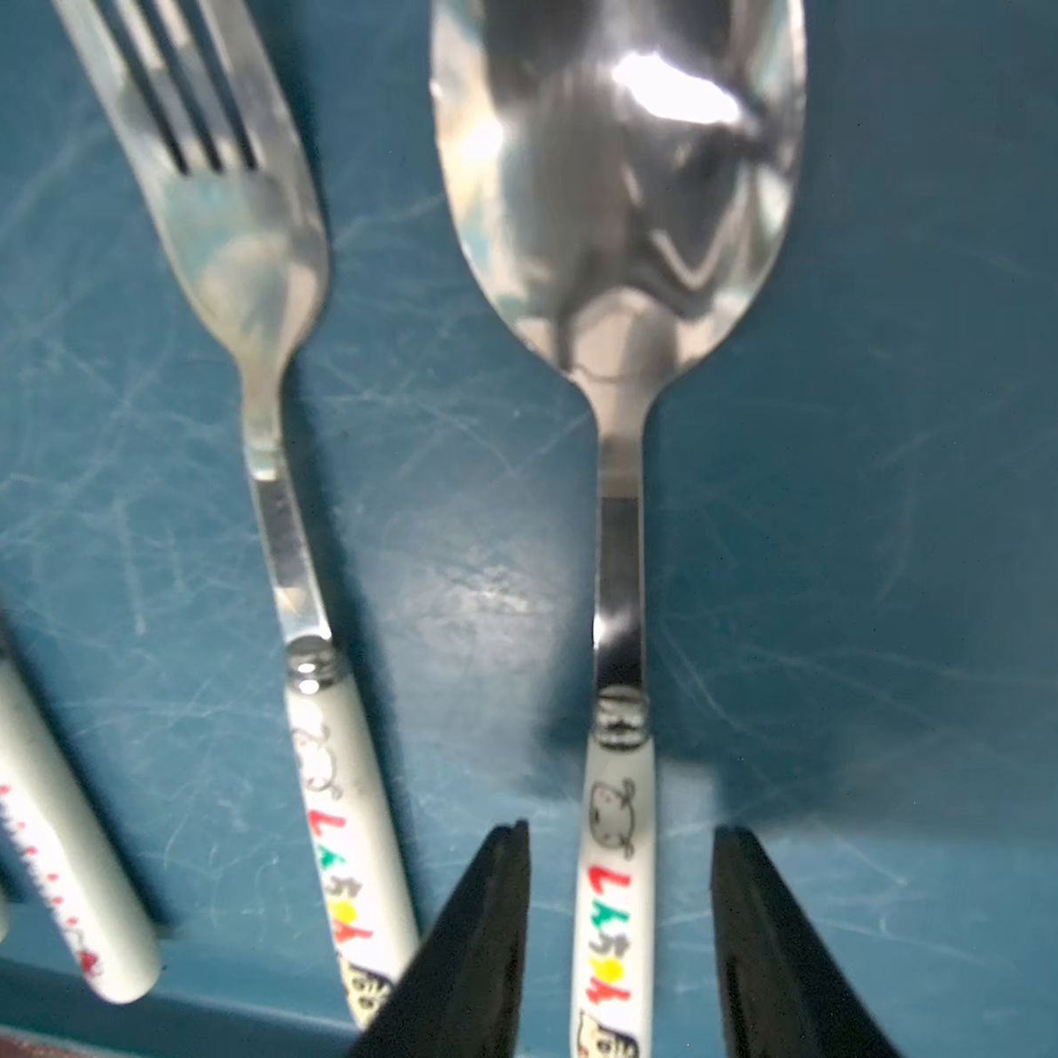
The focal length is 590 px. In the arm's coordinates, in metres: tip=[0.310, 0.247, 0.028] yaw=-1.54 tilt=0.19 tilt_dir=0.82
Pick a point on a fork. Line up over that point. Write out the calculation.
Fork: at (233, 229)
Going straight down, the gripper lands at: (620, 860)
Offset right in the picture ≈ -0.051 m
Offset up in the picture ≈ 0.088 m
Picture right, in the arm's axes = (cos(yaw), sin(yaw)) = (cos(-1.54), sin(-1.54)) = (0.031, -1.000)
Picture up, in the arm's axes = (-sin(yaw), cos(yaw)) = (1.000, 0.031)
Move = offset right × picture right + offset up × picture up = -0.051 × (0.031, -1.000) + 0.088 × (1.000, 0.031) = (0.086, 0.054) m
Goal = tip + move = (0.310, 0.247) + (0.086, 0.054) = (0.396, 0.301) m
Distance to move = √(0.086² + 0.054²) = 0.102 m
Lined up before moving (within 0.02 m)? 0.102 ≥ 0.02, so no
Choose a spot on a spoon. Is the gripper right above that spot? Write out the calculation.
Spoon: at (616, 185)
Going straight down, the gripper lands at: (620, 860)
Offset right in the picture ≈ -0.001 m
Offset up in the picture ≈ 0.091 m
Picture right, in the arm's axes = (cos(yaw), sin(yaw)) = (cos(-1.54), sin(-1.54)) = (0.031, -1.000)
Picture up, in the arm's axes = (-sin(yaw), cos(yaw)) = (1.000, 0.031)
Move = offset right × picture right + offset up × picture up = -0.001 × (0.031, -1.000) + 0.091 × (1.000, 0.031) = (0.091, 0.004) m
Goal = tip + move = (0.310, 0.247) + (0.091, 0.004) = (0.401, 0.251) m
Distance to move = √(0.091² + 0.004²) = 0.091 m
Lined up (within 0.02 m)? 0.091 ≥ 0.02, so no
